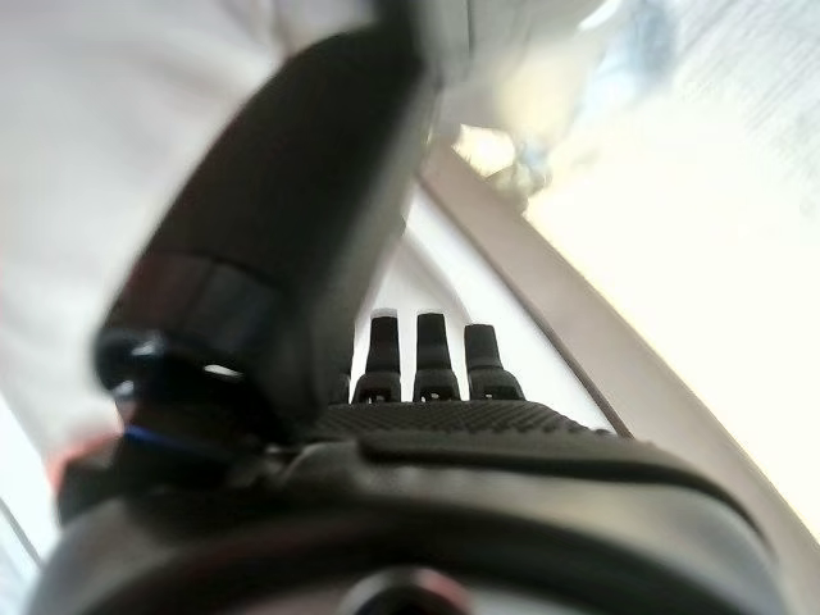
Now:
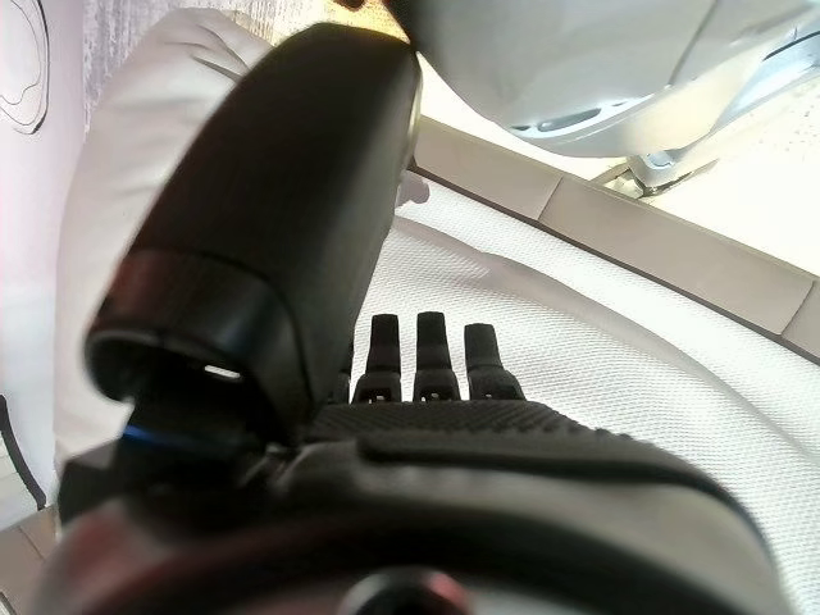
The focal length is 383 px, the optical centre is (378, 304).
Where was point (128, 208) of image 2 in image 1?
[39, 78]
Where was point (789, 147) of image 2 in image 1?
[665, 205]
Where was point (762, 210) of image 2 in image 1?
[627, 253]
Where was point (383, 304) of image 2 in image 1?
hidden
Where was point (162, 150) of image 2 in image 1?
[84, 28]
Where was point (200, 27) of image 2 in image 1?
out of view
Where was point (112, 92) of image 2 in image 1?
out of view
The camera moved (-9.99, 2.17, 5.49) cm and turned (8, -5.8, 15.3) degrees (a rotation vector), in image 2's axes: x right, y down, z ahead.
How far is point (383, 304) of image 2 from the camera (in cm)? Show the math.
Same point in image 1: hidden, so can't triangulate
Estimated depth ≈ 32.8 cm
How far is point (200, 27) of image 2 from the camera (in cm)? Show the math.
Same point in image 1: out of view, so can't triangulate
Estimated depth ≈ 53.1 cm
